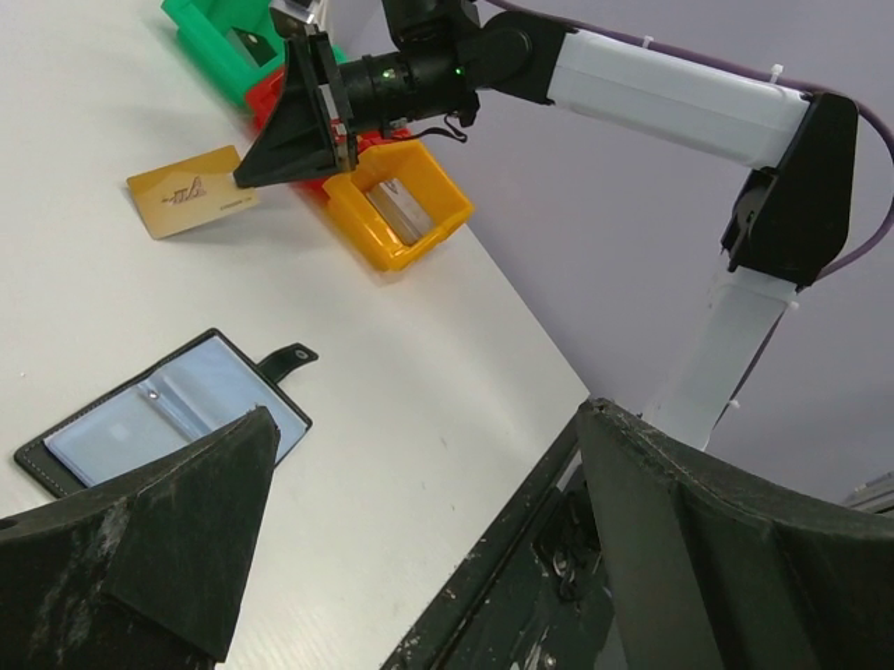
The card holder at (206, 384) is the target. Which way does the black cover at (35, 459) have to move in the image to reach it, right or left?

right

To reach the card holder at (206, 384) in this image, which way should the gold card go vertically?

down

To back the gripper away from the gold card along the image's horizontal axis, should it move left or right?

right

Starting at the gold card in the picture, would you move down or up to reach the black cover at (35, 459)?

down

What is the depth of the black cover at (35, 459) relative to the gold card, as seen from the camera: closer or farther?

closer

